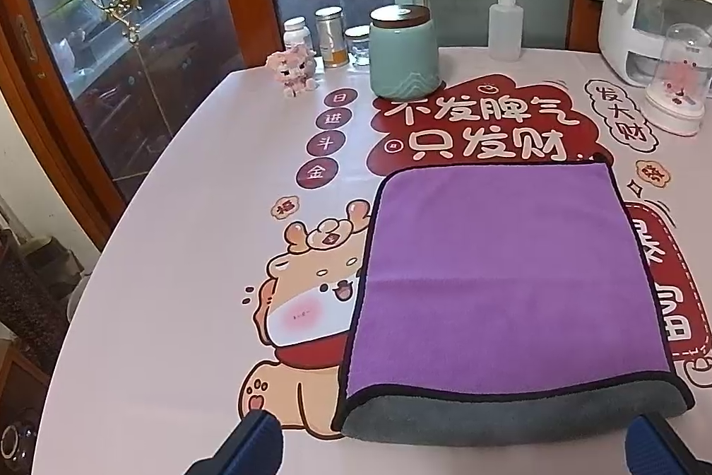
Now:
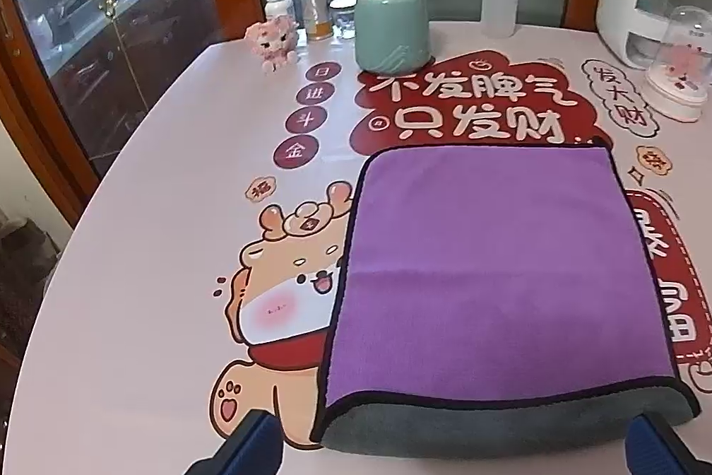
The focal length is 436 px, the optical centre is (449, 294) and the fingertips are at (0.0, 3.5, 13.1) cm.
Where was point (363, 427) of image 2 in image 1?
[381, 417]
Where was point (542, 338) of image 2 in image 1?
[547, 336]
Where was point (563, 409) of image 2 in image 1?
[567, 401]
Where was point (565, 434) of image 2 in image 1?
[570, 423]
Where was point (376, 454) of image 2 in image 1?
[393, 443]
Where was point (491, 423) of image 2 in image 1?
[502, 414]
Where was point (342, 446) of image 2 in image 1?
[361, 435]
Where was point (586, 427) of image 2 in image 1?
[589, 417]
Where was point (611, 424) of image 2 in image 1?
[612, 414]
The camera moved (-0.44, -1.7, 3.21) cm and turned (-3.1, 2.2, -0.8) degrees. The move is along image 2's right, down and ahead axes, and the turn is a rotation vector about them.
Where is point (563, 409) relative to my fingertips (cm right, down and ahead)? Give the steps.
In image 1: (567, 401)
Lens distortion: small
Without the rotation = (567, 401) rotated by (3.1, -2.2, 0.8) degrees = (547, 377)
Disparity in y = 377 − 409 = -32 px
Pixels from centre = 377 − 294 = 83 px
Depth = (focal length × move down − pixels from centre × move ahead) ÷ disparity = (436 × (-1.7) − 83 × 3.21) ÷ (-32) = (-741.2 − 266.43) ÷ (-32) = -1007.63 ÷ (-32) = 31.5 cm
Right of the camera ≈ 8.7 cm
Down from the camera ≈ 8.7 cm
From the fingertips = (right, down, depth) − fingertips = (8.7, 8.7, 31.5) − (0.0, 3.5, 13.1) = (8.7, 5.2, 18.4) cm
Is that point where the fingertips would close? no
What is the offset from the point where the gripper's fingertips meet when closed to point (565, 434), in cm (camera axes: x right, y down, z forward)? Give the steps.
In image 1: (570, 423)
Lens distortion: small
Without the rotation = (570, 423) rotated by (3.1, -2.2, 0.8) degrees = (549, 398)
Disparity in y = 398 − 434 = -36 px
Pixels from centre = 398 − 294 = 104 px
Depth = (focal length × move down − pixels from centre × move ahead) ÷ disparity = (436 × (-1.7) − 104 × 3.21) ÷ (-36) = (-741.2 − 333.84) ÷ (-36) = -1075.04 ÷ (-36) = 29.9 cm
Right of the camera ≈ 8.5 cm
Down from the camera ≈ 10.2 cm
From the fingertips = (right, down, depth) − fingertips = (8.5, 10.2, 29.9) − (0.0, 3.5, 13.1) = (8.5, 6.7, 16.8) cm
Is that point where the fingertips would close? no
